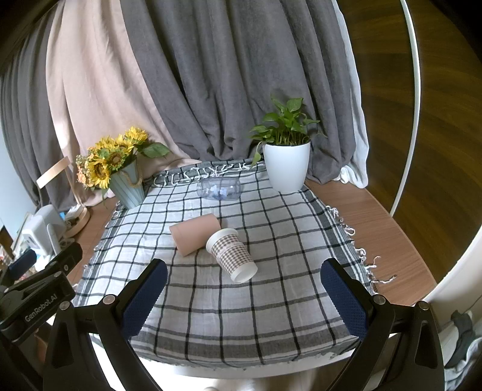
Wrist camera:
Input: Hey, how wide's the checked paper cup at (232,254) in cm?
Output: 6.0
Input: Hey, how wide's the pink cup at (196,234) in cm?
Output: 6.9
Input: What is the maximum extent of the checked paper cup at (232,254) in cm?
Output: 10.9
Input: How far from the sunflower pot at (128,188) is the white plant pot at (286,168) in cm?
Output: 52.0
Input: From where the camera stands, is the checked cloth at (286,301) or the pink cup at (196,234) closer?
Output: checked cloth
